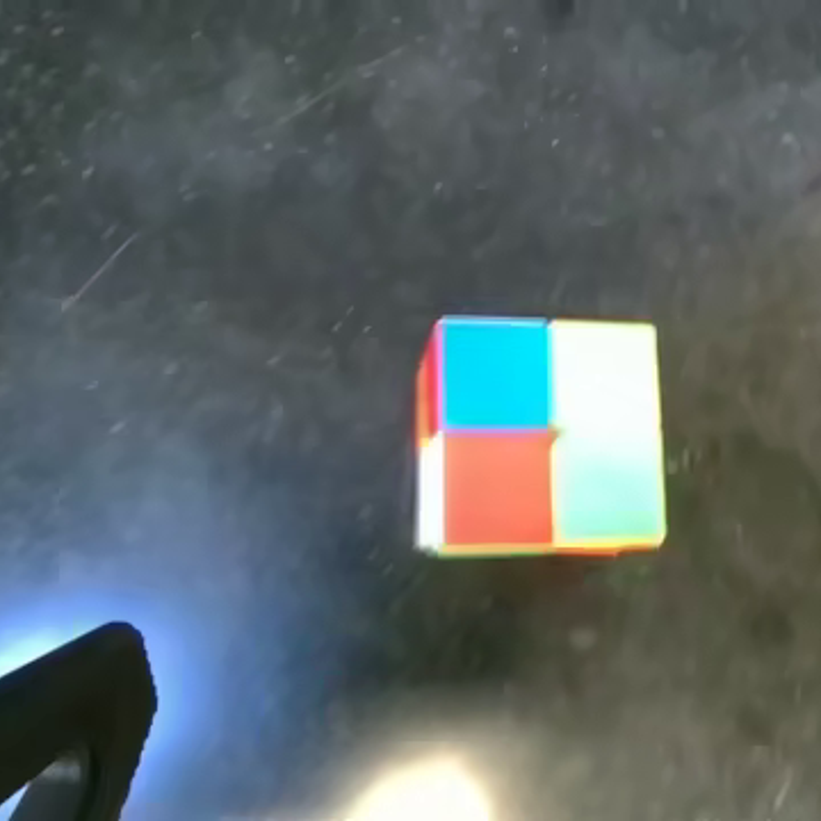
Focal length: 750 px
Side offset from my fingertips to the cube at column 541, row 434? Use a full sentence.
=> The arm's lateral step to align the jaws with the cube at column 541, row 434 is 0.006 meters to the right.
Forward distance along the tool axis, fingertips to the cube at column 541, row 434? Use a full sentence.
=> The forward distance from the fingertips along the gripper's pointing direction to the cube at column 541, row 434 is 0.068 meters.
